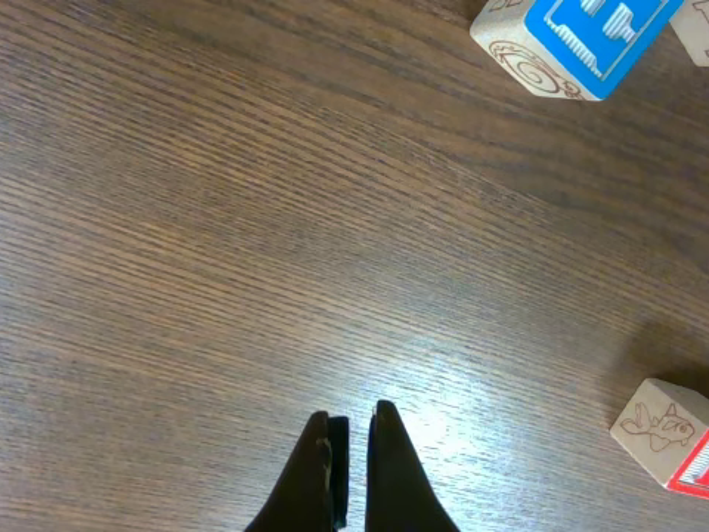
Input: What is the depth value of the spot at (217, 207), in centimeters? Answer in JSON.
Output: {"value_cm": 13.9}
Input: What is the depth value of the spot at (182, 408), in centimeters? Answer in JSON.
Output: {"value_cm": 16.1}
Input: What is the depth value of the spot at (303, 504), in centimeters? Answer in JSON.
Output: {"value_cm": 6.2}
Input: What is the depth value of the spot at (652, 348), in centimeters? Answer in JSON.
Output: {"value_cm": 19.0}
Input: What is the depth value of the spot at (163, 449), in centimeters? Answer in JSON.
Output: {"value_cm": 16.6}
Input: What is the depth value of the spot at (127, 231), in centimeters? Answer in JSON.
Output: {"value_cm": 13.7}
